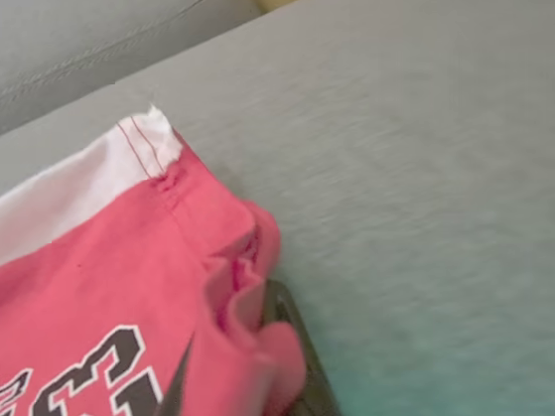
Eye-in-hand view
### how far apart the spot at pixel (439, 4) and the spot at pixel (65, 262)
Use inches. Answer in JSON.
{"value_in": 9}

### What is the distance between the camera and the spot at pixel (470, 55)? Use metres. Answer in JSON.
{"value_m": 0.22}

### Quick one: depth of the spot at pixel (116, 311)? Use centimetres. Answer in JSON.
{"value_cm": 13}

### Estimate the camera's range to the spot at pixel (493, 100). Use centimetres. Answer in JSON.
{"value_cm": 19}

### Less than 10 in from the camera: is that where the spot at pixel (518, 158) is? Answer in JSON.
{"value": true}

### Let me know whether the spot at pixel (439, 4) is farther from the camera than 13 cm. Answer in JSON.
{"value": true}

